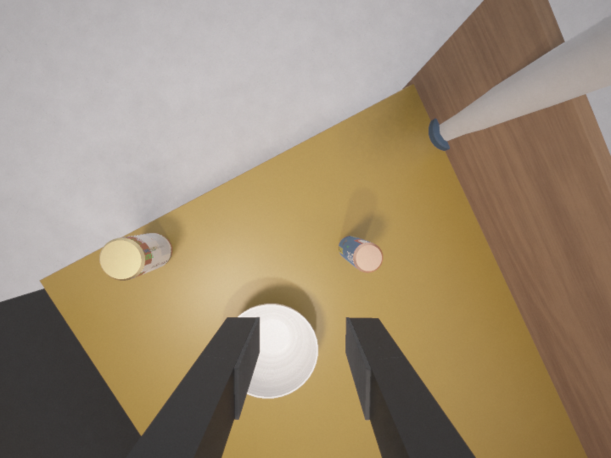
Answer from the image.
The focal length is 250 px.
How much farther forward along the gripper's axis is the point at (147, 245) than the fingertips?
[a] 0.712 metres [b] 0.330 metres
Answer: b
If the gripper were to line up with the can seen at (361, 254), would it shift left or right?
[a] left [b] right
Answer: b
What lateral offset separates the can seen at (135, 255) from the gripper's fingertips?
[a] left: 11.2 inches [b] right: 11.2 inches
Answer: a
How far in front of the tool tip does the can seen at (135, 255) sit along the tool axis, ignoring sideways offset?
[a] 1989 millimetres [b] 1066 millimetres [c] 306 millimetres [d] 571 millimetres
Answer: c
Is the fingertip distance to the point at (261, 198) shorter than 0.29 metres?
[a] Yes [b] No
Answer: b
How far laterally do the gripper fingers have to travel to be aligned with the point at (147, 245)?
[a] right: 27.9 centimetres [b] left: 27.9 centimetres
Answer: b
